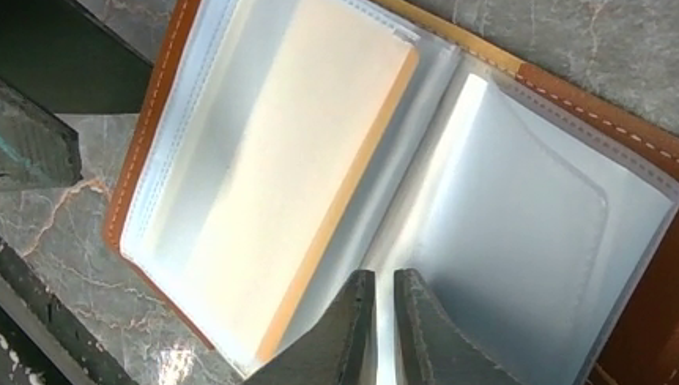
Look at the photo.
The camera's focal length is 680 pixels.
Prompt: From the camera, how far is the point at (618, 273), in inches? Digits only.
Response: 5

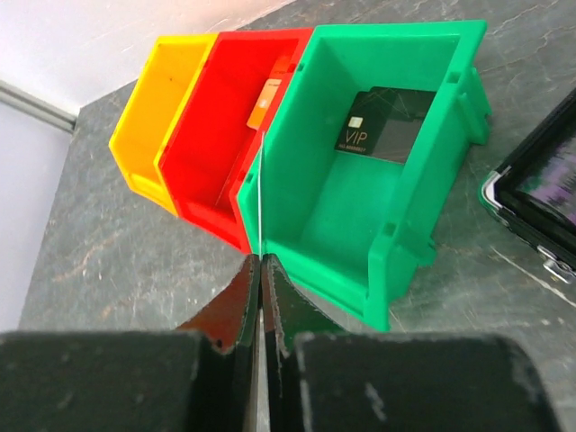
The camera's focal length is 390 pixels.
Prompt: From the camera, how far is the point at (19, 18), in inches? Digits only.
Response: 20

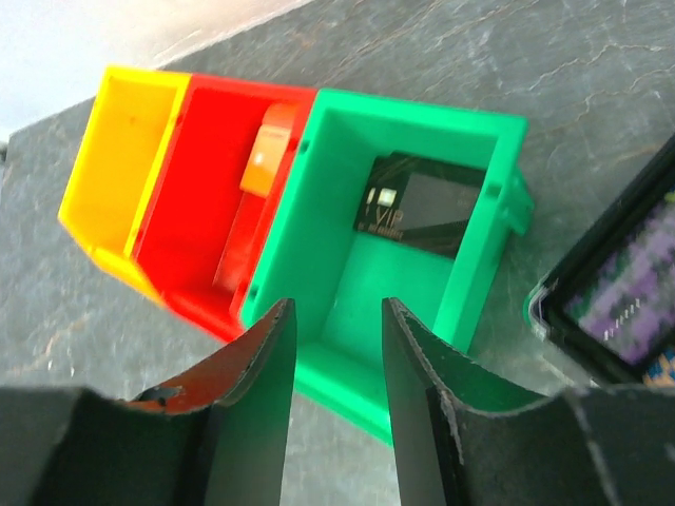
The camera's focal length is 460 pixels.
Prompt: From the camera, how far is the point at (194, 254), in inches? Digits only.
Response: 14

